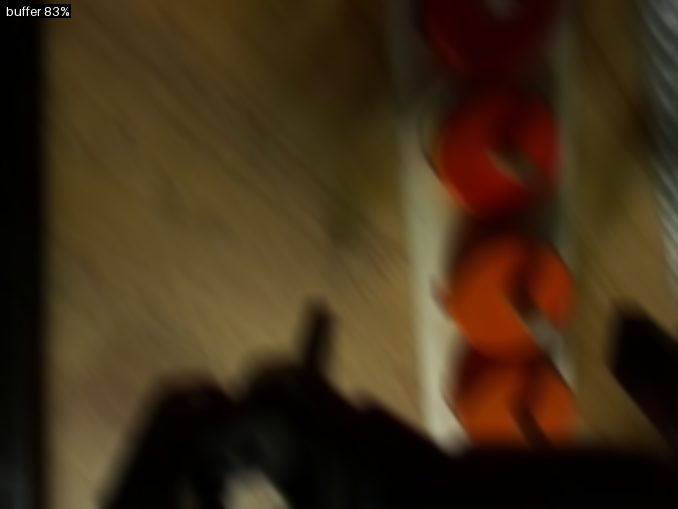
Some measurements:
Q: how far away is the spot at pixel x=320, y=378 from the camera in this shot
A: The depth is 12.2 centimetres.
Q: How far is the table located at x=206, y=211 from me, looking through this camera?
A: About 17.0 centimetres.
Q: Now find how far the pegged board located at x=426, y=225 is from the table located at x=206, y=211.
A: Around 7.0 centimetres, point to point.
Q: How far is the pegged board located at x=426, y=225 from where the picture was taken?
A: About 15.9 centimetres from the camera.
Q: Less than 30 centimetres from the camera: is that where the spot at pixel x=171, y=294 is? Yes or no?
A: Yes.
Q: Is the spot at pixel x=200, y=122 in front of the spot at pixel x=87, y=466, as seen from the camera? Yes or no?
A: Yes.
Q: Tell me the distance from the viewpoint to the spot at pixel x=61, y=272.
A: That's 17.5 centimetres.
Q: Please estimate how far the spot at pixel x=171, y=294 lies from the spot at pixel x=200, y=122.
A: About 5.8 centimetres, straight-line.
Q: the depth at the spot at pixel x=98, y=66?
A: Looks like 15.6 centimetres.
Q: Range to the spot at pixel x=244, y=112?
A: It's 16.1 centimetres away.
